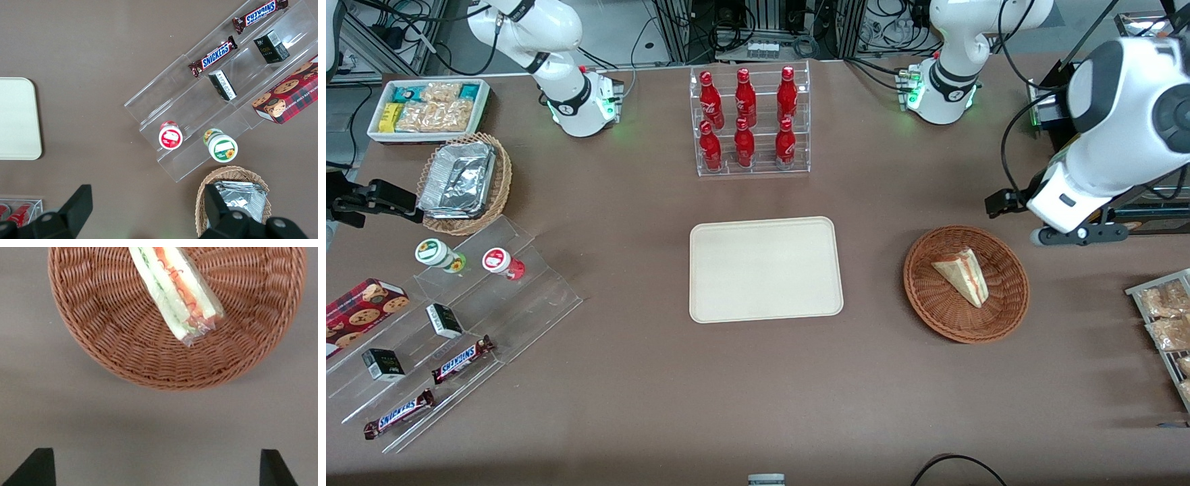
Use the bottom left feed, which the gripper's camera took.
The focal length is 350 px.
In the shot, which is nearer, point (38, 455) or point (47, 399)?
point (38, 455)

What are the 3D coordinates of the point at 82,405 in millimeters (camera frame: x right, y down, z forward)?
(-113, 57, 536)

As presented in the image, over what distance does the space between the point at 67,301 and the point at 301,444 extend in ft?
1.28

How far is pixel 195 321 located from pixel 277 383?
0.21 m

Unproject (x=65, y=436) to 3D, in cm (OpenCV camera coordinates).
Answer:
(-14.3, 10.6, 56.1)

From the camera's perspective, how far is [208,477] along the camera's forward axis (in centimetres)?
56.0

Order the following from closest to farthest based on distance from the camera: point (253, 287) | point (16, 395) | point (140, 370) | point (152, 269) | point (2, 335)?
point (152, 269) → point (253, 287) → point (140, 370) → point (2, 335) → point (16, 395)

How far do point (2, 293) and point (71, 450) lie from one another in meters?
0.26

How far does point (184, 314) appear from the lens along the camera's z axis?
33.3 centimetres

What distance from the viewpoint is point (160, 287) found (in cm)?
36.1

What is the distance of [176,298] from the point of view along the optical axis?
0.34 metres

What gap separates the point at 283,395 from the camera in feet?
1.61

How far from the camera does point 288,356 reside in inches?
18.40

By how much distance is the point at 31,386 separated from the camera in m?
0.53

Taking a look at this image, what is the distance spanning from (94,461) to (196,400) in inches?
7.76

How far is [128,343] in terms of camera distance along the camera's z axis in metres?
0.47

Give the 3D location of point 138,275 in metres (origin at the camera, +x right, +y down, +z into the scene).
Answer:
(-0.024, -0.113, 0.431)

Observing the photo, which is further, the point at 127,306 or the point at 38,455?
the point at 127,306

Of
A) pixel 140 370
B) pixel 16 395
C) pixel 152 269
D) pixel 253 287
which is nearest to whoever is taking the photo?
pixel 152 269

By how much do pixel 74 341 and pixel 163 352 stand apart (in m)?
0.13

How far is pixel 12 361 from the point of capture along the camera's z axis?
20.53 inches

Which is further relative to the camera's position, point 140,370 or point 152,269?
point 140,370

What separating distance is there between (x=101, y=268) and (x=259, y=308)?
206 mm
